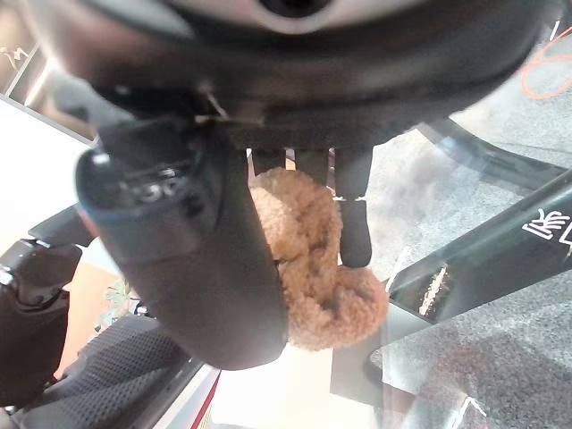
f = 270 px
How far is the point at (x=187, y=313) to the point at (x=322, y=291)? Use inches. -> 1.8 inches
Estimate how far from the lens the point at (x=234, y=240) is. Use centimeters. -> 6.8 centimeters
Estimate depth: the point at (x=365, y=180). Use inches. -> 4.4 inches
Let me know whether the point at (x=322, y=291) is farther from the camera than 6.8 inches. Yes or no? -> No
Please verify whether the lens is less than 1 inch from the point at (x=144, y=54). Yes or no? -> No
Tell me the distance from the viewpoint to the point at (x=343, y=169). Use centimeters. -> 10.5 centimeters
